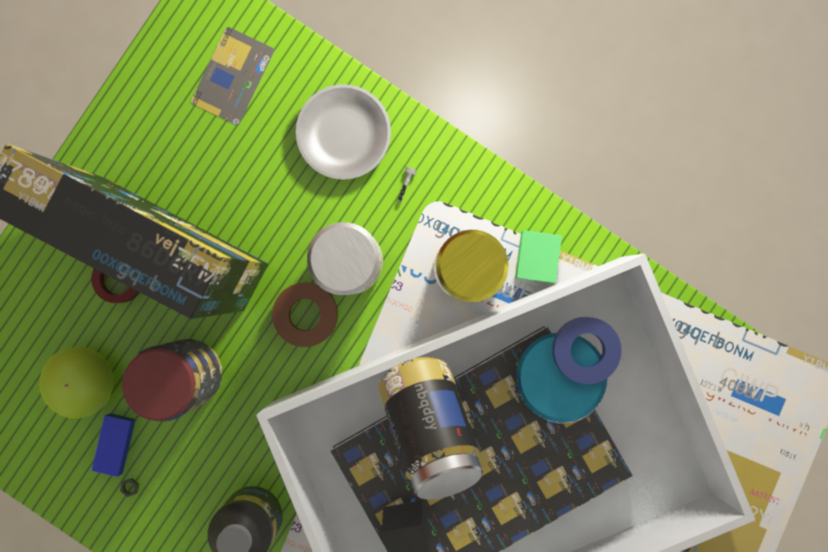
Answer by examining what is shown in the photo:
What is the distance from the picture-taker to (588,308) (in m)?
1.188

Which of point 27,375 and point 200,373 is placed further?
point 27,375

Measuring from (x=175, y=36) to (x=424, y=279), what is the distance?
35.0cm

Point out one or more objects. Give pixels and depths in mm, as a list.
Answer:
- bolt (406,181): 1185 mm
- can (471,266): 1070 mm

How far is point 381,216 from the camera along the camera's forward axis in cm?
119.3

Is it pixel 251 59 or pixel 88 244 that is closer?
pixel 88 244

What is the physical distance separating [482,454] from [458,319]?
0.451ft

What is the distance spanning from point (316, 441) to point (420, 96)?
796 millimetres

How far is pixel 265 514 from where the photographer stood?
1.103 metres

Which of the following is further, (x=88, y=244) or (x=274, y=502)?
(x=274, y=502)

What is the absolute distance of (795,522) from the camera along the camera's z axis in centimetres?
183.4

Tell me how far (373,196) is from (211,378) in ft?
0.796

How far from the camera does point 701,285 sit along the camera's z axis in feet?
6.026

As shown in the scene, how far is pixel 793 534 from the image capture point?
1834 mm

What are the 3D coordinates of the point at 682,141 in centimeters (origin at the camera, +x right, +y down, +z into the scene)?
(41.7, -20.8, 183.8)

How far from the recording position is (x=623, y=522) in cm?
118.7

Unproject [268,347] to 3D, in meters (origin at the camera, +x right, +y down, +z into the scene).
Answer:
(-0.146, 0.072, 1.192)

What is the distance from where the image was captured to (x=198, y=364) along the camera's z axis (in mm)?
1078
